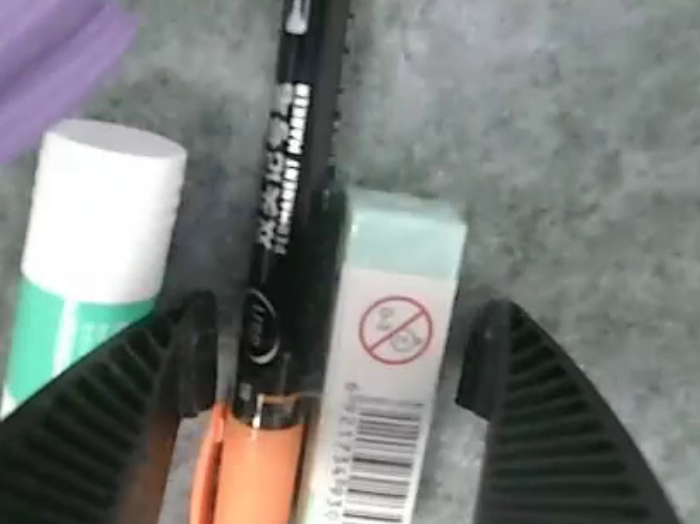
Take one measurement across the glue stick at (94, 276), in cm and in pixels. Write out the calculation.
True size ~ 2.0 cm
Edges: (22, 264), (161, 287)
Size in the image = sqrt((161 - 22)**2 + (287 - 264)**2) = 141 px
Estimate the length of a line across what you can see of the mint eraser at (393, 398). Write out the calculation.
True size ~ 1.6 cm
Edges: (322, 388), (432, 404)
Size in the image = sqrt((432 - 322)**2 + (404 - 388)**2) = 111 px
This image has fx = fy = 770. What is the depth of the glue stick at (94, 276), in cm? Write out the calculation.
Depth = focal length * true size / size in the image = 770 * 2.0 / 141 = 10.9 cm
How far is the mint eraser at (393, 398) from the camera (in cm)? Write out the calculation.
Depth = focal length * true size / size in the image = 770 * 1.6 / 111 = 11.1 cm
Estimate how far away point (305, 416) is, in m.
0.120
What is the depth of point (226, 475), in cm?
12.2
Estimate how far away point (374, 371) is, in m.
0.110
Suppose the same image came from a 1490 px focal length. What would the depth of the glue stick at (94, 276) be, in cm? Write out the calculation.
Depth = focal length * true size / size in the image = 1490 * 2.0 / 141 = 21.1 cm
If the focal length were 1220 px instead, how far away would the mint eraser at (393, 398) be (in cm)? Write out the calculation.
Depth = focal length * true size / size in the image = 1220 * 1.6 / 111 = 17.6 cm
